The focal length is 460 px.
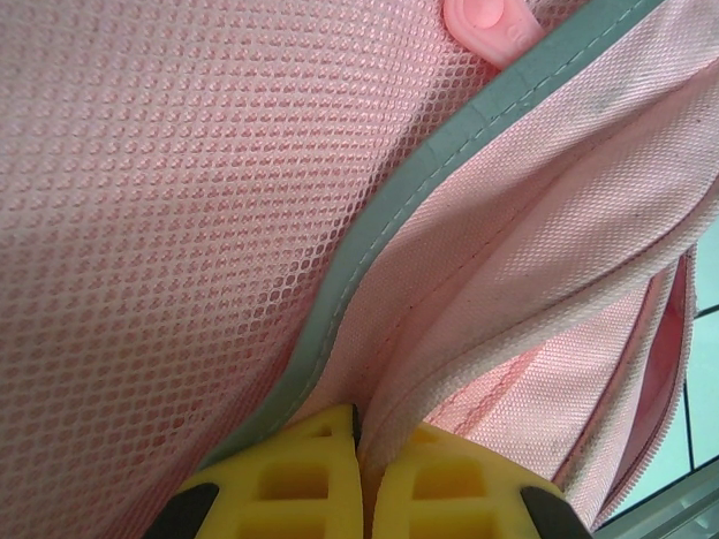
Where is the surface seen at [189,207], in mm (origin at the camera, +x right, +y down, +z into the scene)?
(-29, -11, 78)

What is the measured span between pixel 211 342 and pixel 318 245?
0.028m

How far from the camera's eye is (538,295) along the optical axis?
0.086 m

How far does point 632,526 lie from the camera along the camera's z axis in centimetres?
25.9

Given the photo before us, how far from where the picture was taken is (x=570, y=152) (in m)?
0.101

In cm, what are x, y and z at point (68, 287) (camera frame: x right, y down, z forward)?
(-4.6, 0.3, 7.0)

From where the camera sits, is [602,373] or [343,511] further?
[602,373]

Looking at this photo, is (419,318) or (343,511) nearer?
(343,511)

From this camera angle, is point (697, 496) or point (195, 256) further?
point (697, 496)

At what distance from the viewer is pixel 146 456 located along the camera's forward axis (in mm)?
80

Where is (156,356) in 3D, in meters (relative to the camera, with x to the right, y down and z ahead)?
(-0.035, 0.015, 0.079)

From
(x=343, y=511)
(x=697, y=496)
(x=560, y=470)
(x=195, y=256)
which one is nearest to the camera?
(x=343, y=511)

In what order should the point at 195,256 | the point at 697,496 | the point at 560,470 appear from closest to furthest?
the point at 195,256, the point at 560,470, the point at 697,496

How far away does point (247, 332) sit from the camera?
0.087m

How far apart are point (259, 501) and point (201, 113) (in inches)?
2.39

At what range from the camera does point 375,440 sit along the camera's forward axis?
0.250ft

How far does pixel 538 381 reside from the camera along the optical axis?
11.7cm

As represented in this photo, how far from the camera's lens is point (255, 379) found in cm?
8.8

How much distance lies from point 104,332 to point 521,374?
0.094m

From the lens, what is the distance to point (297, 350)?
8.9 cm

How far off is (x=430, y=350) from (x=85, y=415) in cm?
6.0

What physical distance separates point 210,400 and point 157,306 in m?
0.020

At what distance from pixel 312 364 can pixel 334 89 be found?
0.053 meters
